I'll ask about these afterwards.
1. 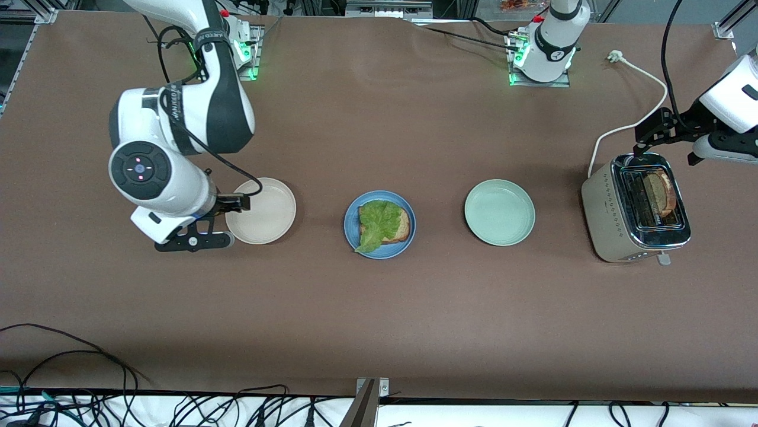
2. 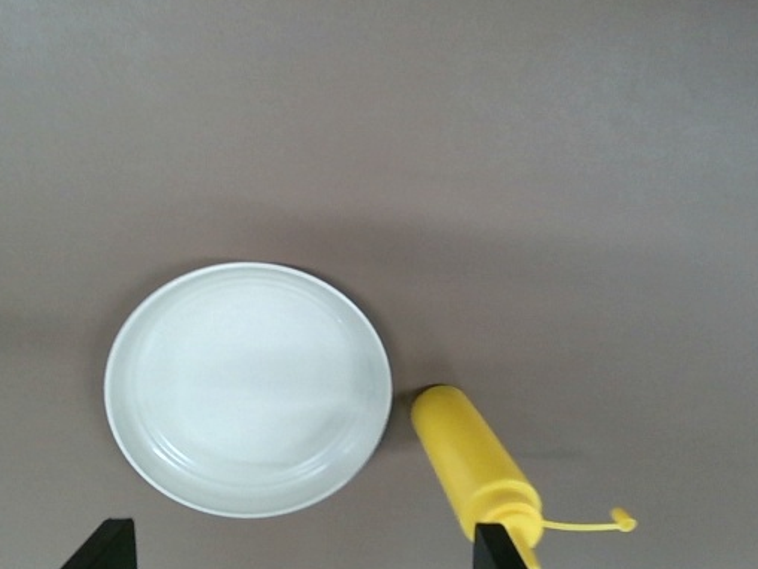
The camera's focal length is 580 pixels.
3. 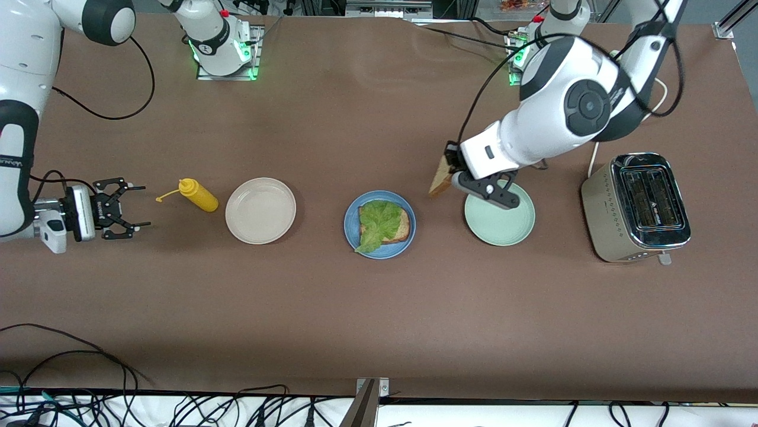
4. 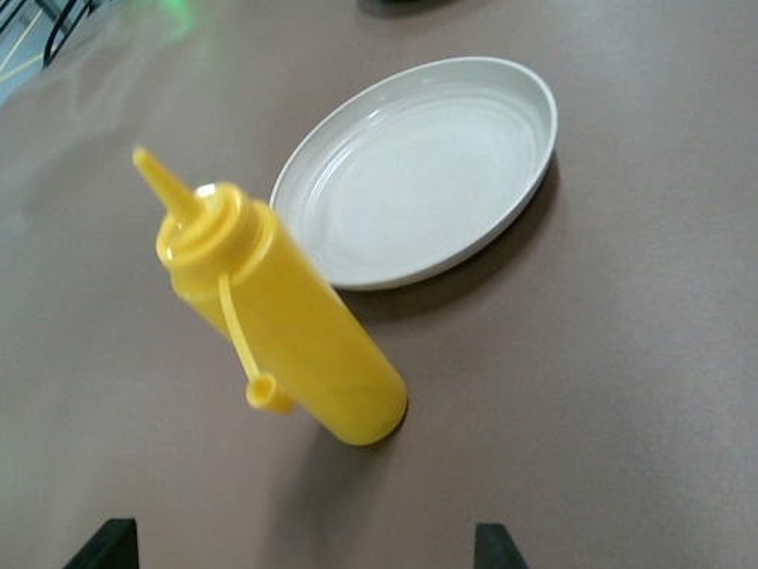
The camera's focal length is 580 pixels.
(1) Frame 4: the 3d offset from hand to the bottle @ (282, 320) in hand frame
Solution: Left 0.014 m, up 0.055 m, forward 0.062 m
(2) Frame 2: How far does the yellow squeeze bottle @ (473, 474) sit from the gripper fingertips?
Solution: 0.200 m
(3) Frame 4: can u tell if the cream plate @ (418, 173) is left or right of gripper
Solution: Right
